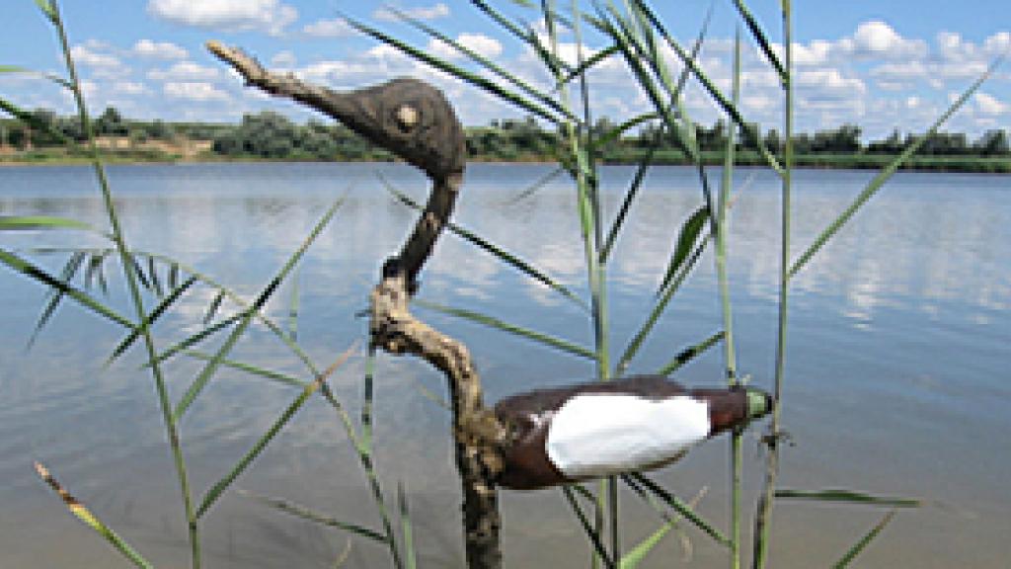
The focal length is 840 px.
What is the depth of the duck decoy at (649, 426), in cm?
102.9
